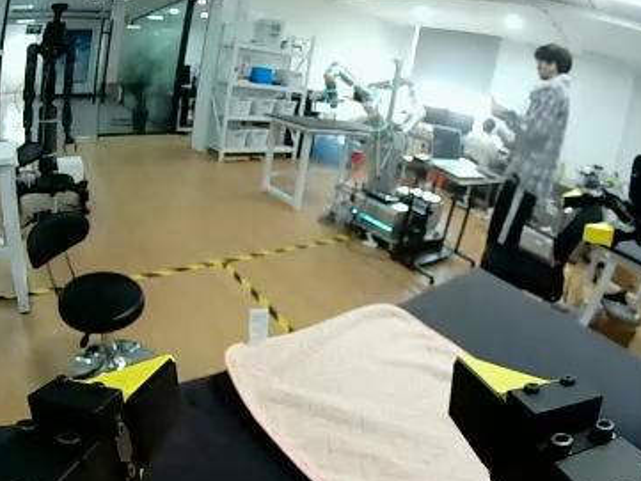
Would you say the towel seen at x=384, y=446 lies more than 0.5 feet from where the camera is?
Answer: Yes.
From this vantage point, how far off is point x=299, y=206? Roughly is fine.
Answer: About 10 feet.
distance camera point x=311, y=68
Roughly is fine.
Answer: About 14 feet.
Tell me which of point x=457, y=476 and point x=139, y=222 is more distant from the lens.
Answer: Point x=139, y=222.
Find the distance between point x=299, y=206 and point x=407, y=375. Roughly is fine.
Answer: About 9 feet.
From the camera's viewpoint, is point x=460, y=208 closer in than point x=407, y=375?
Answer: No.
What is the distance between the camera and point x=258, y=453? Roughly is fine.
Answer: About 1 foot.
